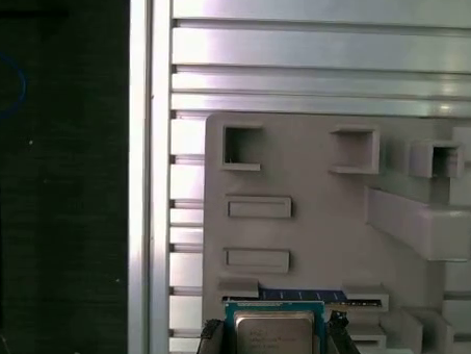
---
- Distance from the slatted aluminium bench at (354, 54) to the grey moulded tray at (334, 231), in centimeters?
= 15.8
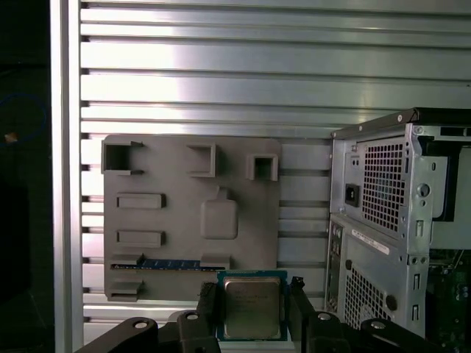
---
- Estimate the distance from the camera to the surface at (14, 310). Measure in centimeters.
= 125.3
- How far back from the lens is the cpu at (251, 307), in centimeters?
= 14.3
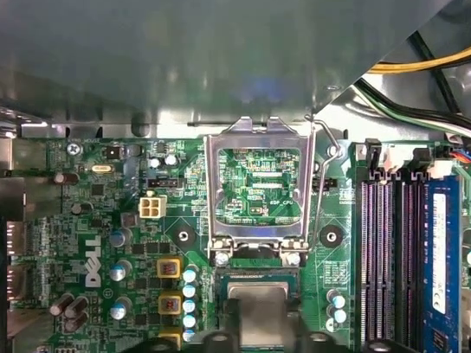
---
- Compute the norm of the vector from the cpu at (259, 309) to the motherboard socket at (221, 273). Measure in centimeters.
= 2.5
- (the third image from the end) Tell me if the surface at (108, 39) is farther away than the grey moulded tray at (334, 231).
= Yes.
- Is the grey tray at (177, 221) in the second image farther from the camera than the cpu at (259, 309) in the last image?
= Yes.
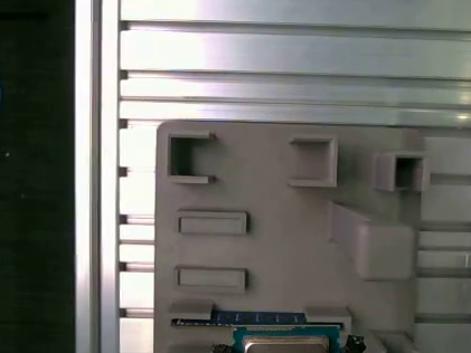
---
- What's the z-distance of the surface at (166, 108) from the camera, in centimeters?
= 37.2
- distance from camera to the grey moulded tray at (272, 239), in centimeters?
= 36.3
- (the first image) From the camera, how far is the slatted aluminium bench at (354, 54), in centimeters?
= 36.1
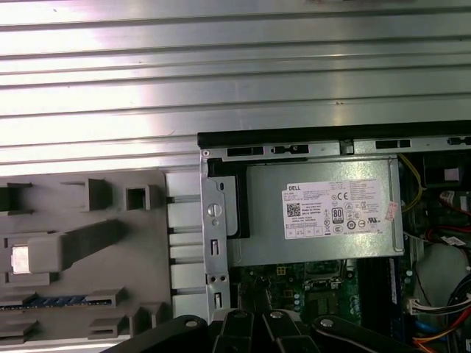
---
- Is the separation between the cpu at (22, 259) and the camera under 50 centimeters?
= Yes.
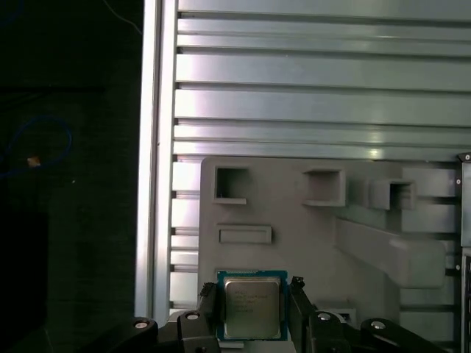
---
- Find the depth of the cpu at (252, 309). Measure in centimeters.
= 15.0
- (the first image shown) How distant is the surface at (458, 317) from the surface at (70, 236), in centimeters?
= 111.6
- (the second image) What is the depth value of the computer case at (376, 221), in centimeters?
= 27.6
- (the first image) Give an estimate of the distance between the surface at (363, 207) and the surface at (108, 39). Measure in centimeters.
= 105.1
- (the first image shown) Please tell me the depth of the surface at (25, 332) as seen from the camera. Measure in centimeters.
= 127.0
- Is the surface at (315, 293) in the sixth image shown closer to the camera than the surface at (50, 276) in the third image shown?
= No.
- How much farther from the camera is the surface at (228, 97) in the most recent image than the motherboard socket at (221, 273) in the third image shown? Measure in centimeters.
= 15.0
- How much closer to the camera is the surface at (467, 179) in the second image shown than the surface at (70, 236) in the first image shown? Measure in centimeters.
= 103.1
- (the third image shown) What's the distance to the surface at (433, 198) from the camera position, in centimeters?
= 15.8
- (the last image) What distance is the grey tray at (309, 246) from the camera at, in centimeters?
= 31.2
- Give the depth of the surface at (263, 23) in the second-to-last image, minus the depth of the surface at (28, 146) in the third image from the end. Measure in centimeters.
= -85.0
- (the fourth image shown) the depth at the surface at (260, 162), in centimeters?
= 36.2
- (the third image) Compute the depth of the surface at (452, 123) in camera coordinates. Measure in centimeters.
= 16.8
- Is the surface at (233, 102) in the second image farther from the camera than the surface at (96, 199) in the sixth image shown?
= No.
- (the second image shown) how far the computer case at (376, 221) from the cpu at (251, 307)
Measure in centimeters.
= 18.5
